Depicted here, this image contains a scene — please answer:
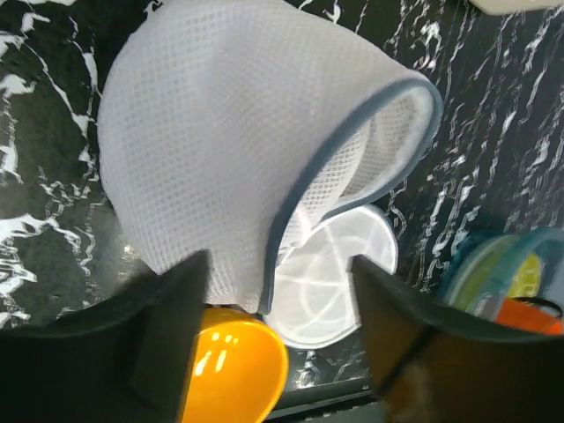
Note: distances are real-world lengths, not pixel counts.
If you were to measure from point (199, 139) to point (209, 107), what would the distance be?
0.01m

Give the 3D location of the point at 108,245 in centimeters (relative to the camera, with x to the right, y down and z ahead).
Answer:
(-11.5, 2.0, 22.6)

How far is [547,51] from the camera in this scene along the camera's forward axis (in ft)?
1.44

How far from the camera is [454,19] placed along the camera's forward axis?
0.34m

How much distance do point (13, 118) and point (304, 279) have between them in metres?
0.23

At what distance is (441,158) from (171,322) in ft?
1.22

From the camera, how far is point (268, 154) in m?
0.14

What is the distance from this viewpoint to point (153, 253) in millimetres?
176

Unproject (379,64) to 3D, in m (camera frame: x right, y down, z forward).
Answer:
(0.035, -0.055, 0.126)

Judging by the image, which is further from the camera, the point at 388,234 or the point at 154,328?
the point at 388,234

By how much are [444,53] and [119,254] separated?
1.145ft

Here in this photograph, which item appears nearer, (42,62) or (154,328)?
(154,328)

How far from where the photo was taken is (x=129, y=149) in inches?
6.47

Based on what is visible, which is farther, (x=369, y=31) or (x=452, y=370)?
(x=369, y=31)

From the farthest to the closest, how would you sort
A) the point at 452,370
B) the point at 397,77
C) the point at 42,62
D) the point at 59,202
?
the point at 59,202 > the point at 42,62 > the point at 397,77 > the point at 452,370

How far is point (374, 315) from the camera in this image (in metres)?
0.10

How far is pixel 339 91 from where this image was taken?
0.404 feet

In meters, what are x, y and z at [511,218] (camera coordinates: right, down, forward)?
(0.346, 0.005, 0.515)

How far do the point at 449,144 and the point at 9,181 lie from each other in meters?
0.40

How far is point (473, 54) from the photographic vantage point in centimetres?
36.5

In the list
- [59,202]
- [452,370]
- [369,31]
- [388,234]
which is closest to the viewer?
[452,370]

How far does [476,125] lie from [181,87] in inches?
14.75

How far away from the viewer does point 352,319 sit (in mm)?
352
